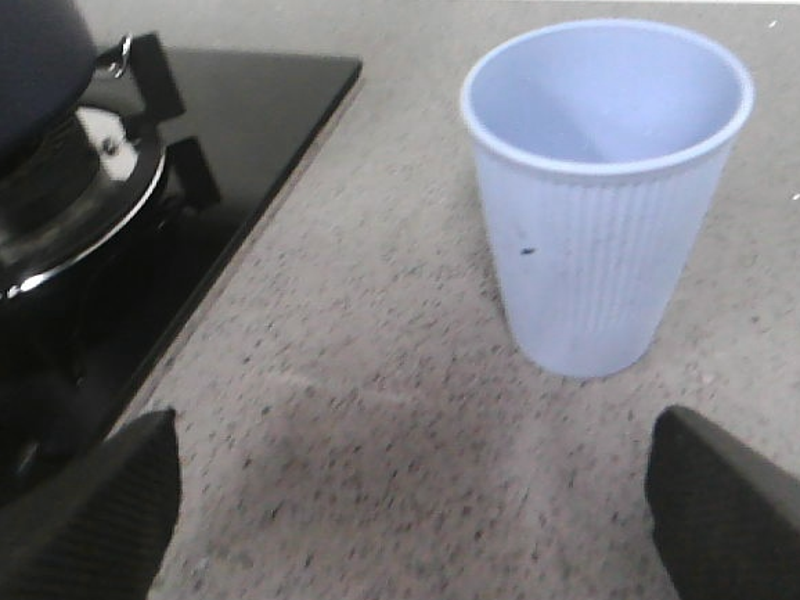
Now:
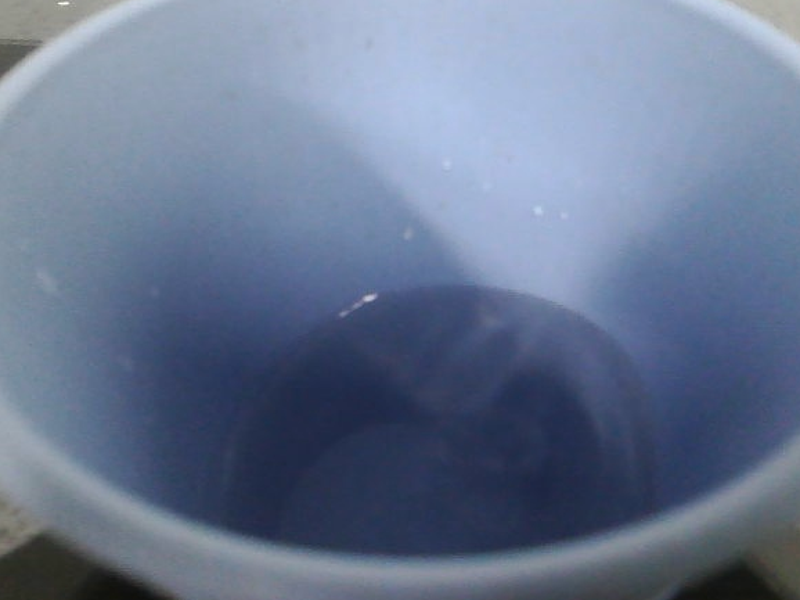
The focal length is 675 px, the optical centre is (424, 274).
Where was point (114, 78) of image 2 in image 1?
[494, 73]
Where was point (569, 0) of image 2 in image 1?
[685, 37]
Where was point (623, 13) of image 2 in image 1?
[708, 43]
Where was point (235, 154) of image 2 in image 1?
[530, 105]
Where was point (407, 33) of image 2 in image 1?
[610, 52]
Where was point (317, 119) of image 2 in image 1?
[565, 91]
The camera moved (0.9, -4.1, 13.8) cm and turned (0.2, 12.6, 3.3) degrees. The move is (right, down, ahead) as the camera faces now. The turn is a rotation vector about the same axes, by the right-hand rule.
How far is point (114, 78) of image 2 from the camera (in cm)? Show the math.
Match in image 1: (494, 73)
Lens distortion: small
Without the rotation = (494, 73) rotated by (-0.2, -12.6, -3.3) degrees = (333, 75)
Disparity in x = 333 - 114 = 219 px
Pixels from centre = 333 - 424 = -91 px
Depth = (focal length × move right - pixels from centre × move ahead) / disparity = (675 × 0.9 - (-91) × 13.8) / 219 = (607.5 - (-1255.8)) / 219 = 1863.3 / 219 = 8.5 cm
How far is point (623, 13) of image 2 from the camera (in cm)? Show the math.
Match in image 1: (708, 43)
Lens distortion: small
Without the rotation = (708, 43) rotated by (-0.2, -12.6, -3.3) degrees = (533, 49)
Disparity in x = 533 - 623 = -90 px
Pixels from centre = 533 - 424 = 109 px
Depth = (focal length × move right - pixels from centre × move ahead) / disparity = (675 × 0.9 - 109 × 13.8) / (-90) = (607.5 - 1504.2) / (-90) = -896.7 / (-90) = 10.0 cm
